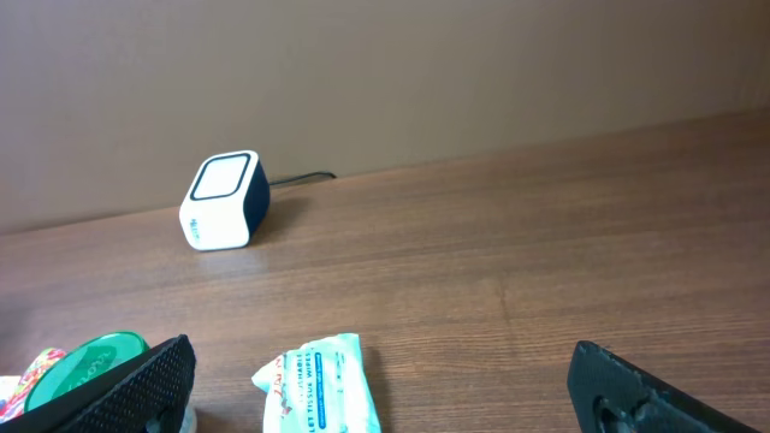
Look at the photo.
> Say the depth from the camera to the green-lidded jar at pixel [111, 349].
24.2 cm
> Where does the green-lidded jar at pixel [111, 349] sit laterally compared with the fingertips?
17.0 cm left
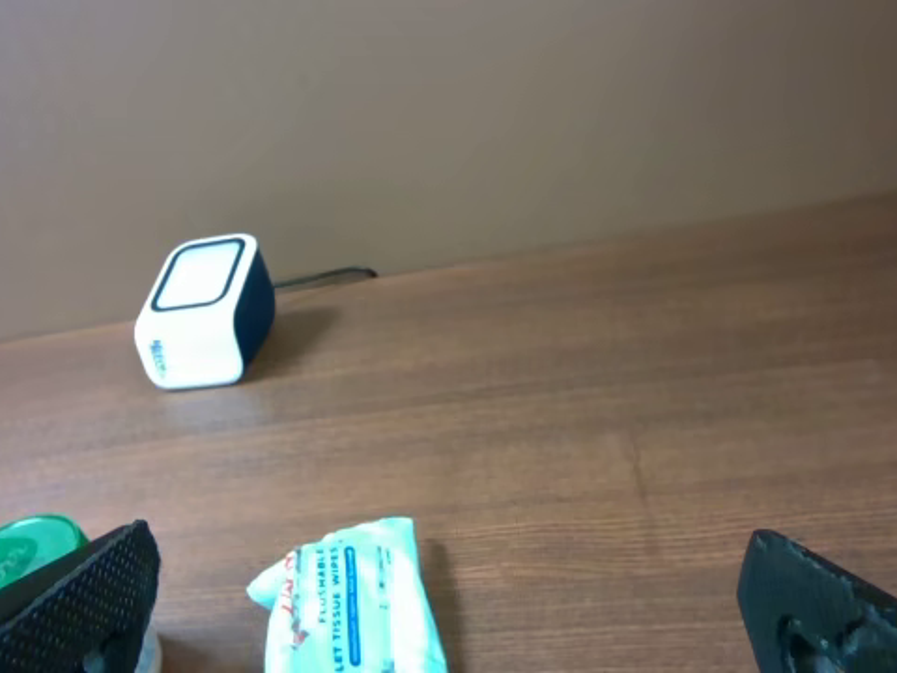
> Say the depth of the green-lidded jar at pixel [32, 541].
24.4 cm
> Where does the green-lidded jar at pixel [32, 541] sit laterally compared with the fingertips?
17.0 cm left
